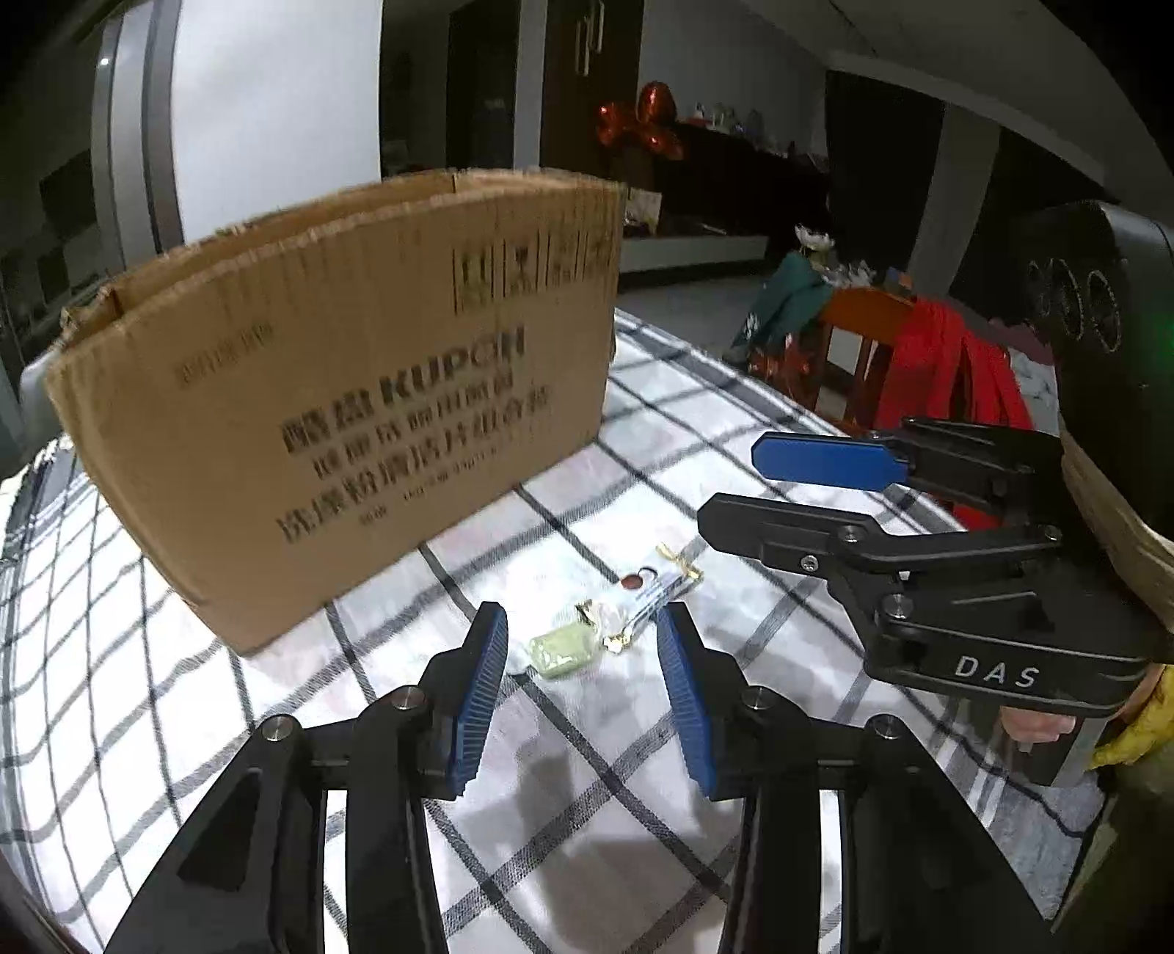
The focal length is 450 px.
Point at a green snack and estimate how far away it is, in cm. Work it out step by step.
Location: (569, 647)
Endpoints: (533, 662), (598, 636)
Apparent size = √((598 - 533)² + (662 - 636)²) = 70 px
True size ≈ 2.7 cm
Depth = focal length · true size / apparent size = 450 · 2.7 / 70 = 17.4 cm
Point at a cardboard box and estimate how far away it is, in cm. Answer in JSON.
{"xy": [315, 385], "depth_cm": 12.2}
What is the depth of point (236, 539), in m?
0.12
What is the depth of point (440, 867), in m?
0.11
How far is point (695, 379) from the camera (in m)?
0.34
